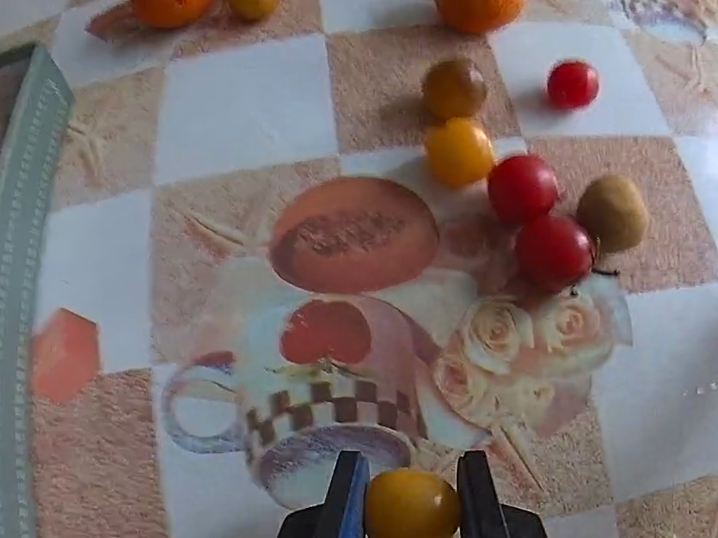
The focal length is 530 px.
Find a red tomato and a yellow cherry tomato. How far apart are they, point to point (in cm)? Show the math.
Red tomato: pixel (520, 187), depth ≈ 15.2 cm
Yellow cherry tomato: pixel (410, 505), depth ≈ 10.9 cm
Difference across the image ≈ 8.6 cm
Depth difference = 15.2 − 10.9 = 4.3 cm
Total distance = √(difference across the image² + depth difference²) = √(8.6² + 4.3²) = 9.6 cm
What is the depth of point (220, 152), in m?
0.168
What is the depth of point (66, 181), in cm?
16.2
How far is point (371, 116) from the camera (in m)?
0.176
